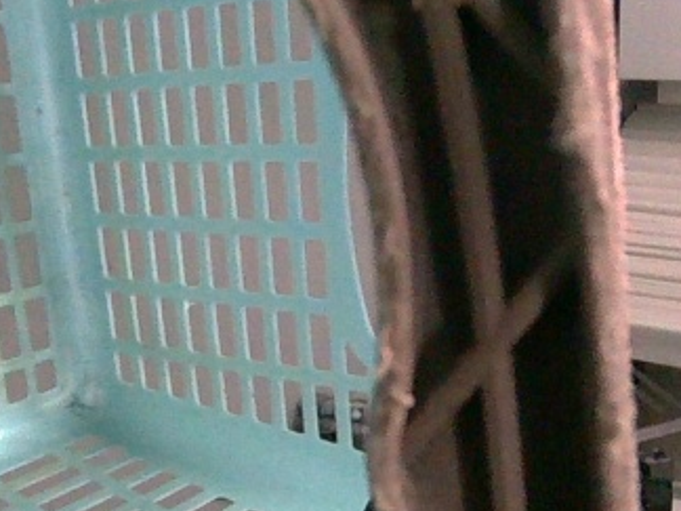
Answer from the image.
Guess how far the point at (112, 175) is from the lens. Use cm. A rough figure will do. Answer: 34 cm.
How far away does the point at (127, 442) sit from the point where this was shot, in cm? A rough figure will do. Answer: 36 cm.
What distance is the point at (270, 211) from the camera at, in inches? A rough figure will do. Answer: 12 in.
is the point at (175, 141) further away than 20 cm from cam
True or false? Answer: True.
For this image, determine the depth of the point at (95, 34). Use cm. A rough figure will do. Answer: 32 cm.
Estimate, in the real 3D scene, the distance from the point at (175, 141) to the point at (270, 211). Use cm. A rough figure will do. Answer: 5 cm.
